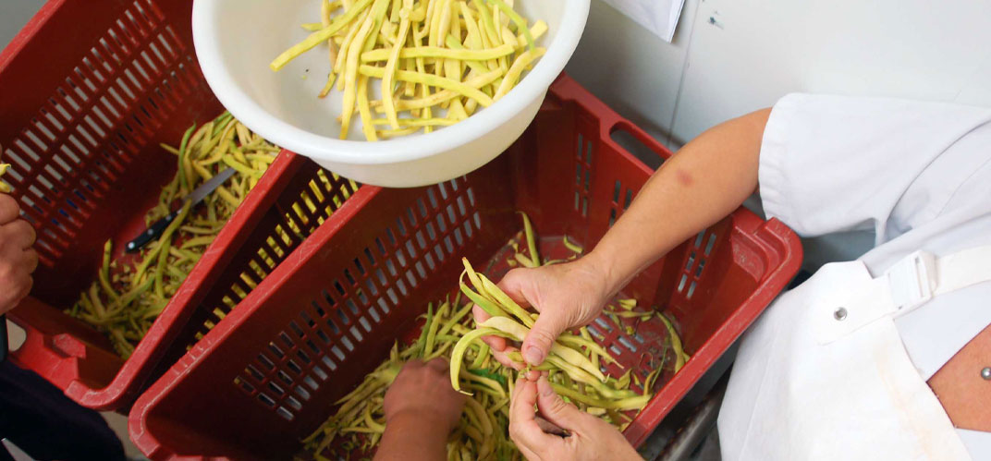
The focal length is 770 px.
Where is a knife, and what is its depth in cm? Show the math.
Pixel: (174, 214)
Endpoints: (125, 251), (233, 168)
Size in pixels = sqrt((233 - 125)^2 + (251 - 168)^2) = 136 px
Real size ≈ 16.6 cm
Depth = focal length * real size / size in pixels = 770 * 16.6 / 136 = 94.0 cm
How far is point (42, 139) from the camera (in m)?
0.83
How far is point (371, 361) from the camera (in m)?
0.89
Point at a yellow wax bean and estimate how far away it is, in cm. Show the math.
Pixel: (441, 54)
Endpoints: (361, 55), (512, 50)
Size in pixels = sqrt((512 - 361)^2 + (55 - 50)^2) = 151 px
Real size ≈ 13.0 cm
Depth = focal length * real size / size in pixels = 770 * 13.0 / 151 = 66.3 cm
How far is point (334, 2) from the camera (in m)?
0.72
